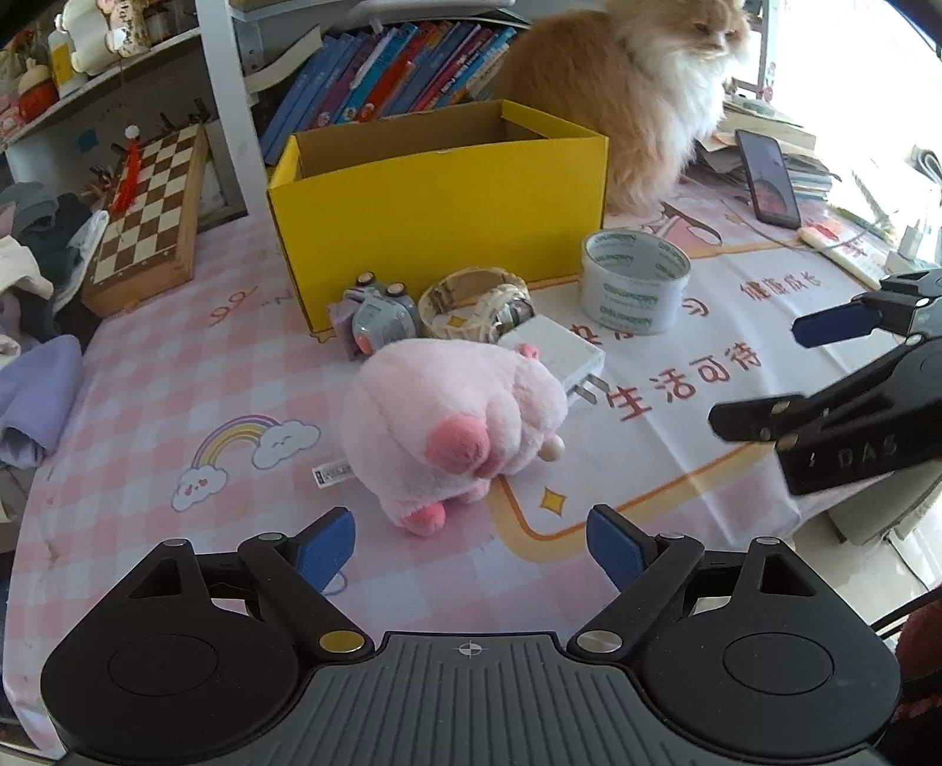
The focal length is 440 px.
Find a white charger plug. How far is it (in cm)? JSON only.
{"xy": [560, 357], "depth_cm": 24.3}
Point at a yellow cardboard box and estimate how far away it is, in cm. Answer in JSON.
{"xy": [439, 198], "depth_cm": 26.8}
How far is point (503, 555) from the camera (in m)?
0.195
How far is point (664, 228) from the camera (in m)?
0.414
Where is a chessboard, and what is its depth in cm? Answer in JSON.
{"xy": [148, 218], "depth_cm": 37.9}
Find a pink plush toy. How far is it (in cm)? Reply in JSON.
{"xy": [454, 428], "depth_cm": 15.1}
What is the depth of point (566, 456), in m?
0.230
